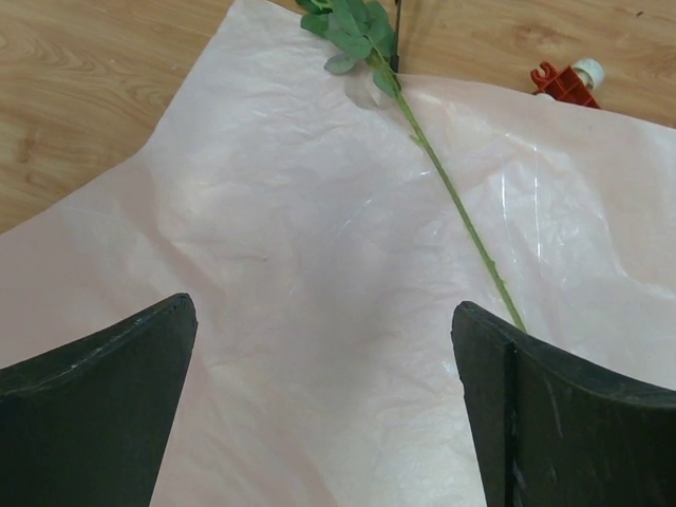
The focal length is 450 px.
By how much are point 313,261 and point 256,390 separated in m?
0.116

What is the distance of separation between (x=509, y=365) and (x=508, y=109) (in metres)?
0.325

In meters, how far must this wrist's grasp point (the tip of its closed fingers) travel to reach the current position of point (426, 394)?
0.245

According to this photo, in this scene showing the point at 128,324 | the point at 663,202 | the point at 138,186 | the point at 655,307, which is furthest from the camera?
the point at 138,186

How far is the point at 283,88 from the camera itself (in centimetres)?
42.5

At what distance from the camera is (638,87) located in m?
0.400

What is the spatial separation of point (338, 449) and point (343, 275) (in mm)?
139

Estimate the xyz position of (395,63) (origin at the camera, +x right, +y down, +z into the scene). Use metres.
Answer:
(0.052, -0.173, 0.411)

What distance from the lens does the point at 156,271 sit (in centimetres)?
37.0

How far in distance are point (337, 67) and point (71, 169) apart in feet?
0.883

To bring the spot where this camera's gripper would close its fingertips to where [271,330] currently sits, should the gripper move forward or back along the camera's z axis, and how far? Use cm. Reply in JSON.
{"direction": "forward", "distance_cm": 22.9}

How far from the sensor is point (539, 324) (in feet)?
1.201

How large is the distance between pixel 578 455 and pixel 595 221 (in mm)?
346

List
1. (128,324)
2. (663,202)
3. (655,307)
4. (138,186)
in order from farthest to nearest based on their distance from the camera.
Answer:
(138,186) > (655,307) > (663,202) > (128,324)

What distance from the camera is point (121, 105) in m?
0.435

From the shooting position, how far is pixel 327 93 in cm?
42.0

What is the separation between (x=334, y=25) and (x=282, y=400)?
0.330 meters

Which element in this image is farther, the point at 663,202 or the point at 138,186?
the point at 138,186

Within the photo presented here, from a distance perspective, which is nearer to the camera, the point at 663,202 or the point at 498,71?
the point at 663,202

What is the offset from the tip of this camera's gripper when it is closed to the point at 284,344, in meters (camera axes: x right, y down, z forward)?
(-0.039, 0.058, 0.226)

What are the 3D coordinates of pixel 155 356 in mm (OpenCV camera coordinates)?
(-47, 27, 118)

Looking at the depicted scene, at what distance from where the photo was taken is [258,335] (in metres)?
0.379

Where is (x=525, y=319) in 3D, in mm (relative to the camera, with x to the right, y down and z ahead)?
(153, 54, 368)

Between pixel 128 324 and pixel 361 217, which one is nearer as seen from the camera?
pixel 128 324

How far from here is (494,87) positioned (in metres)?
0.365

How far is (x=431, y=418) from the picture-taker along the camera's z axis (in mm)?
358

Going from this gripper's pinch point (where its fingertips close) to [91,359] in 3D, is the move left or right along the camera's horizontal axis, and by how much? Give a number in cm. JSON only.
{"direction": "left", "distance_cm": 4.4}
